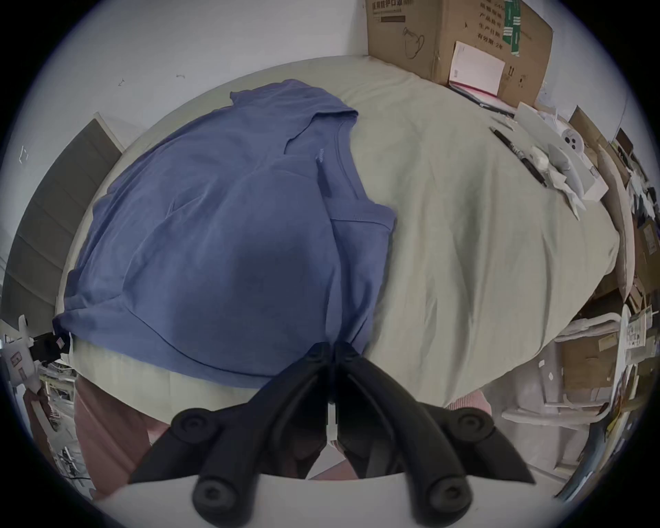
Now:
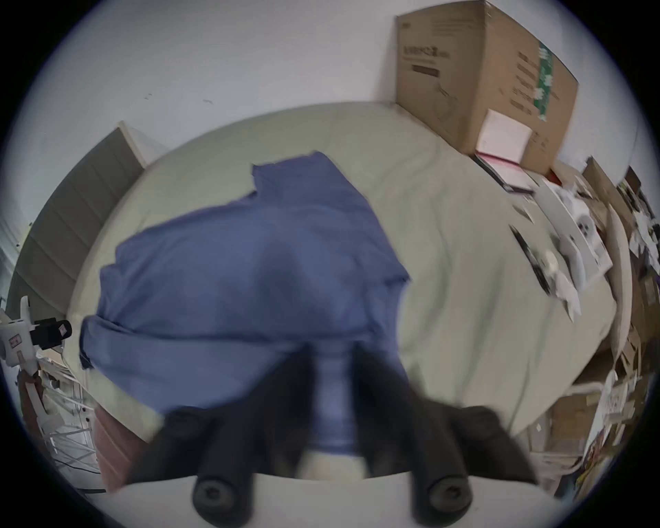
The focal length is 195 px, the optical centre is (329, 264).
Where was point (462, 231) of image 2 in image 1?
[433, 121]
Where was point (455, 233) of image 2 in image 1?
[425, 121]
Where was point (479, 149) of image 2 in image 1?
[452, 78]
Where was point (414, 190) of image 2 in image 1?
[377, 96]
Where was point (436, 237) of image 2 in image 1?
[402, 122]
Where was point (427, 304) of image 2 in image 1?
[395, 168]
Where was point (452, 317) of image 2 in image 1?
[431, 181]
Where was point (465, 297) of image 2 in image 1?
[445, 166]
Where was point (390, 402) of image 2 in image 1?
on the gripper
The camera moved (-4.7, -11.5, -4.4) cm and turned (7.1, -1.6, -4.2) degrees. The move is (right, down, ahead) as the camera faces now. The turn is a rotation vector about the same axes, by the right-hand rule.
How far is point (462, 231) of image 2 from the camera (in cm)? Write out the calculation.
In image 1: (433, 121)
Lens distortion: too large to triangulate
Estimated depth ≈ 27.0 cm
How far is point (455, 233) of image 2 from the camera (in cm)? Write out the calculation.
In image 1: (425, 121)
Lens distortion: too large to triangulate
Estimated depth ≈ 26.9 cm
